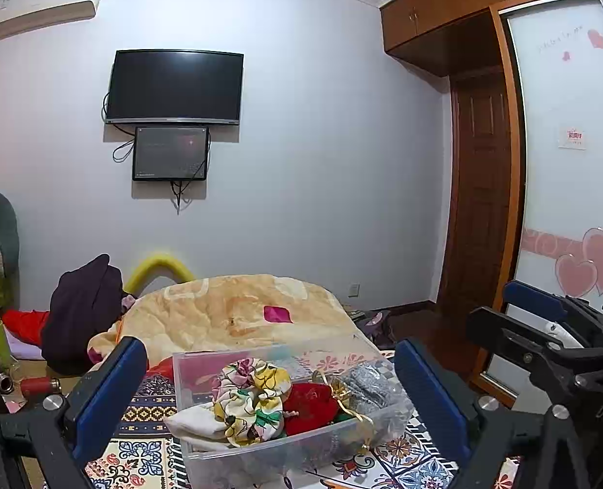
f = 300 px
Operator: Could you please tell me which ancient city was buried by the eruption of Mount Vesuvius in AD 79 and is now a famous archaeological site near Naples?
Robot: That city was Pompeii.
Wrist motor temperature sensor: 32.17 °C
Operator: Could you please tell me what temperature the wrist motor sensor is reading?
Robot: The wrist motor temperature sensor reads 32.17 °C.
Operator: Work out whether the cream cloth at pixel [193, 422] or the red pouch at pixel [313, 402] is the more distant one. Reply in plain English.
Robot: Looks like the red pouch.
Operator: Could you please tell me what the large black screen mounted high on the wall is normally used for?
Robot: It is normally used for watching television or other video.
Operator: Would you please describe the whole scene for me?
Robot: This is an indoor room with pale walls, two dark screens mounted on the wall and a wooden door to the right. In the foreground, a see-through container holding fabric items and small bags sits on a patterned surface, with dark gripper parts on both sides. Behind it are a rumpled blanket and a yellow curved object.
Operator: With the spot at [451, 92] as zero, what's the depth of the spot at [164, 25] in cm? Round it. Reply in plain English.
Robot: Estimated -84 cm.
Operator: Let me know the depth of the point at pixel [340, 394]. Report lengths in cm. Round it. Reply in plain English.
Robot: Estimated at 28 cm.
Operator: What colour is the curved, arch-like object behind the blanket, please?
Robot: It is yellow.
